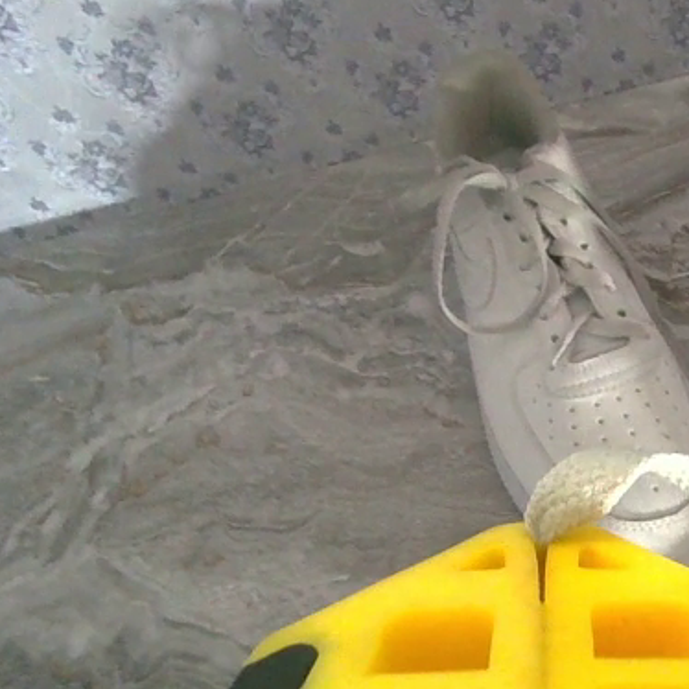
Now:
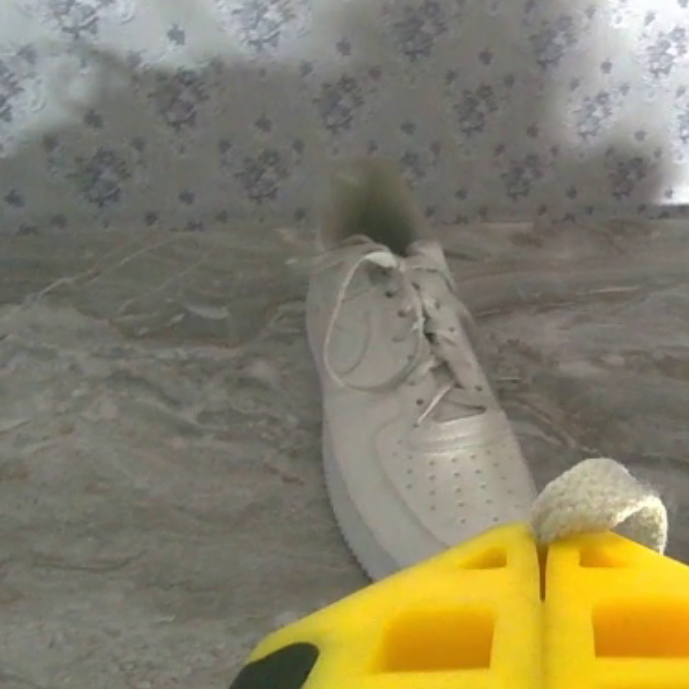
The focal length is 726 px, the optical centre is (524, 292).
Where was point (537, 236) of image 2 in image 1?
out of view
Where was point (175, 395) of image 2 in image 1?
[338, 344]
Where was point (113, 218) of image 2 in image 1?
[274, 164]
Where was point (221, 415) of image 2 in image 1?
[380, 360]
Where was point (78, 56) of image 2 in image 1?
[189, 14]
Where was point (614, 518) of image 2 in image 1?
moved
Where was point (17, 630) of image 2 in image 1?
[221, 591]
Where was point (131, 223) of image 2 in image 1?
[291, 166]
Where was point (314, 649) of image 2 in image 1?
on the gripper
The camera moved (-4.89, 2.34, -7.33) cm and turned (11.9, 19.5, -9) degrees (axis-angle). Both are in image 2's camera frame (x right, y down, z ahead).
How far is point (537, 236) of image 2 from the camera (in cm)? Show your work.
Match in image 1: out of view, so can't triangulate
Depth by eye ~ 66.6 cm
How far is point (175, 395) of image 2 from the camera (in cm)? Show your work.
Match in image 1: (338, 344)
Lens distortion: small
Without the rotation = (338, 344) rotated by (-11.9, -19.5, 9) degrees = (2, 465)
Parallax in x = 2 - 175 = -173 px
Pixels from centre = 2 - 524 = -522 px
Depth = (focal length * move right - pixels from centre * move ahead) / parallax = (726 * (-4.89) - (-522) * (-7.33)) / (-173) = (-3550.14 - 3826.26) / (-173) = -7376.4 / (-173) = 42.6 cm
